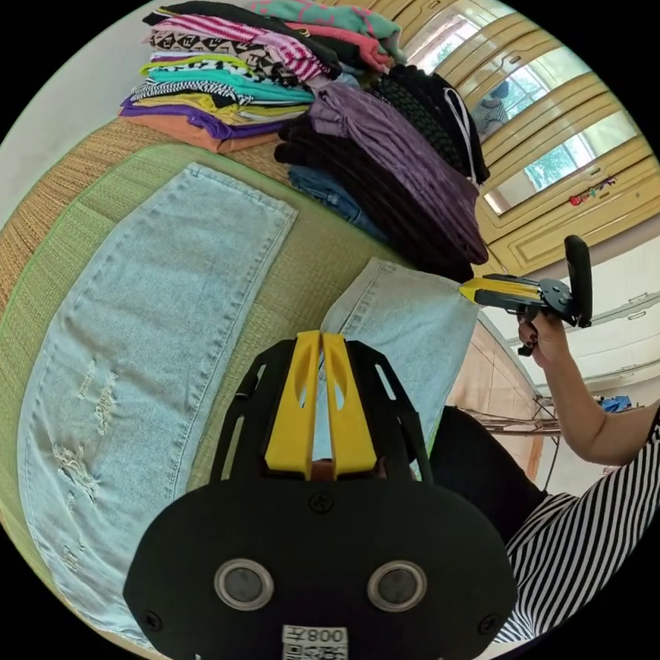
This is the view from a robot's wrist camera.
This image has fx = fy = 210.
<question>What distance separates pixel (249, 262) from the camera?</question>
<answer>35.8 cm</answer>
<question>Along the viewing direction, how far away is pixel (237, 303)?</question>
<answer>33.4 cm</answer>
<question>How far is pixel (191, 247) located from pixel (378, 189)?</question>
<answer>37.9 cm</answer>
